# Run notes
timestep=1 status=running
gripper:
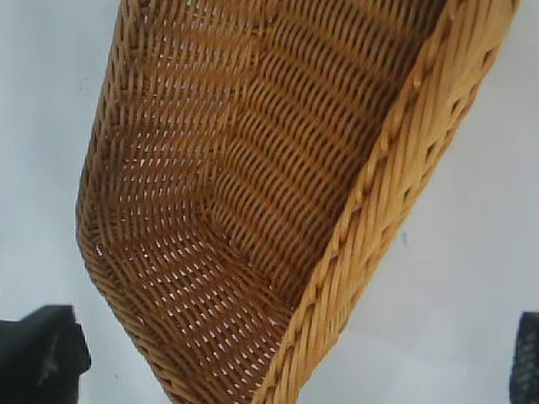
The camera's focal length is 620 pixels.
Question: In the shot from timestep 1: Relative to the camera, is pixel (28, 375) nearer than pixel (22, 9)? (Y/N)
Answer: Y

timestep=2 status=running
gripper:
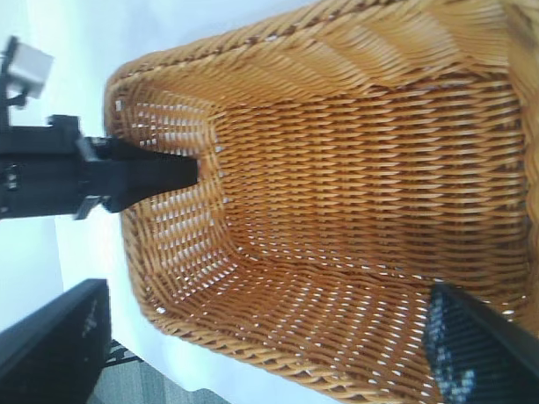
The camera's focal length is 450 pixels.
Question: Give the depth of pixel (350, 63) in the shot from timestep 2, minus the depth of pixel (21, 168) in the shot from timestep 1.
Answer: -37.6 centimetres

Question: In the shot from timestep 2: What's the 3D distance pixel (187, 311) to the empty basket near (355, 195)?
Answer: 14.4 centimetres

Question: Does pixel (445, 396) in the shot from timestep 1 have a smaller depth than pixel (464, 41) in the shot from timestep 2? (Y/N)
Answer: N

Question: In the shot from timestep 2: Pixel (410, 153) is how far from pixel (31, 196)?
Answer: 22.5 centimetres

